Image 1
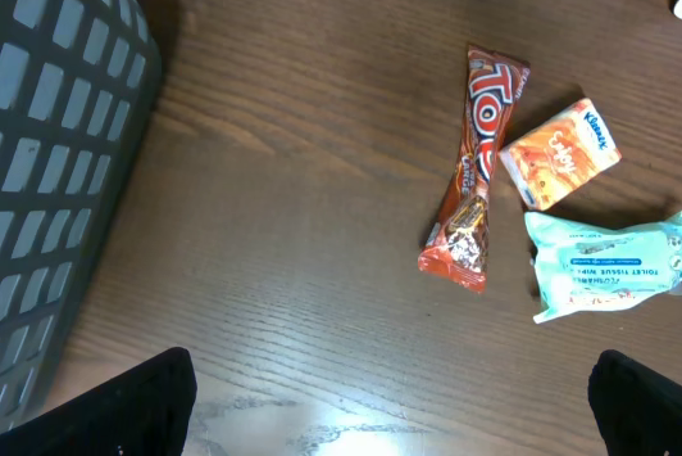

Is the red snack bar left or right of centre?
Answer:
right
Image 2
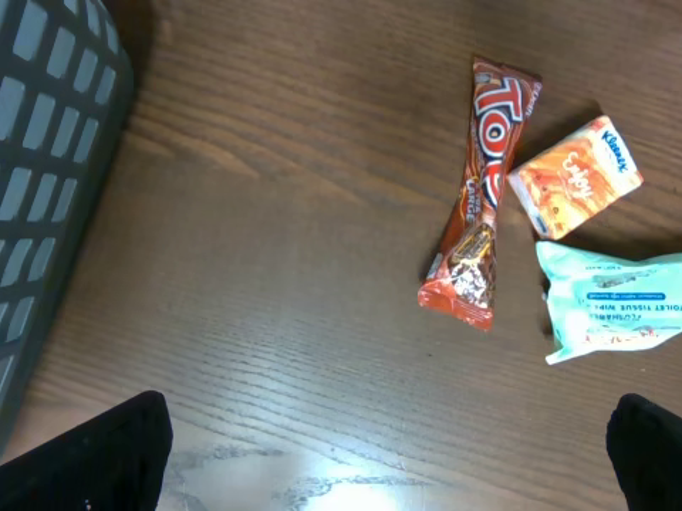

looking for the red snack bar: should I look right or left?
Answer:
right
